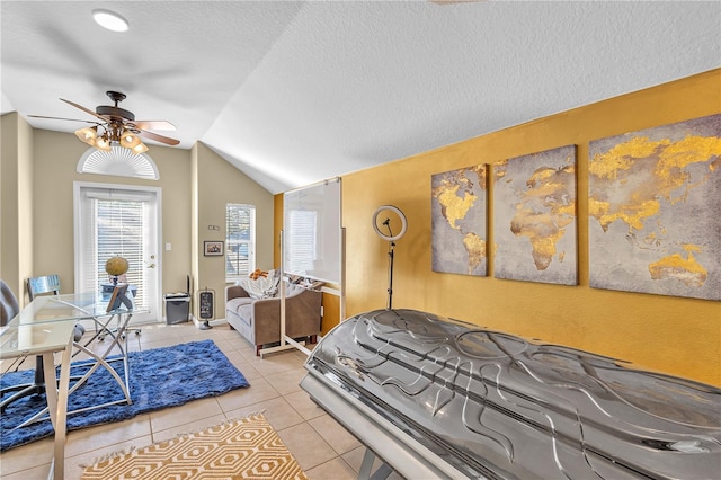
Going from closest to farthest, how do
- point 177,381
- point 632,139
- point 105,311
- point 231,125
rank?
point 632,139 → point 105,311 → point 177,381 → point 231,125

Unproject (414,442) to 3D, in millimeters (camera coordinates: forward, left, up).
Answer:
(1242, -208, -784)

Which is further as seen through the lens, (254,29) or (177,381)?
(177,381)

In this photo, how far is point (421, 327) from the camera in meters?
1.88

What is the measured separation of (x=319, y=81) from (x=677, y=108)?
221cm

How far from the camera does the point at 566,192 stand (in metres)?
1.95

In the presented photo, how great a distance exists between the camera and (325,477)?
6.31 feet

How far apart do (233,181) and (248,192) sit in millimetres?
291

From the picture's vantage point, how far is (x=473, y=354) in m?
1.47

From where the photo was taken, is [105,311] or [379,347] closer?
[379,347]

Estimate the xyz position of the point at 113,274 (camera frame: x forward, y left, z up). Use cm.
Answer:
(289, 223, -31)

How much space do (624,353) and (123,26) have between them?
3.72 metres

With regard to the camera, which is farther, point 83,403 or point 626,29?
point 83,403

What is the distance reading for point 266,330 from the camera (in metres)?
3.87

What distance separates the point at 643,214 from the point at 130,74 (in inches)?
154

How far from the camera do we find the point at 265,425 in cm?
244

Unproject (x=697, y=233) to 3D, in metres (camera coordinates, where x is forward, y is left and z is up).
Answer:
(1.49, -1.57, 0.03)

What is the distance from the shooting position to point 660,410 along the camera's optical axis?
0.98 metres

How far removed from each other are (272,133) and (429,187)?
1971mm

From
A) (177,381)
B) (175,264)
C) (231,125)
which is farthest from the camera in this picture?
(175,264)

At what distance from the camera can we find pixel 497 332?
5.71 feet

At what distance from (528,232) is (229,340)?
13.1 feet

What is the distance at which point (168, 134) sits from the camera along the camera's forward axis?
4520mm
